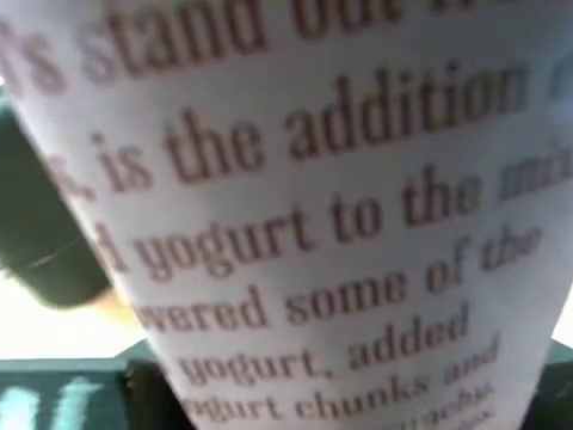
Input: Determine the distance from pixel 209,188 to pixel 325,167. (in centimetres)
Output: 1.3
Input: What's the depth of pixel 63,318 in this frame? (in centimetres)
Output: 31.9
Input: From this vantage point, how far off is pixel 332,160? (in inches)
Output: 1.7
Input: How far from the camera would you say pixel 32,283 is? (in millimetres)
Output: 292
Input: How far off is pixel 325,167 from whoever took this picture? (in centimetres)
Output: 4.3
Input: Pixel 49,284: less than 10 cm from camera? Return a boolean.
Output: false
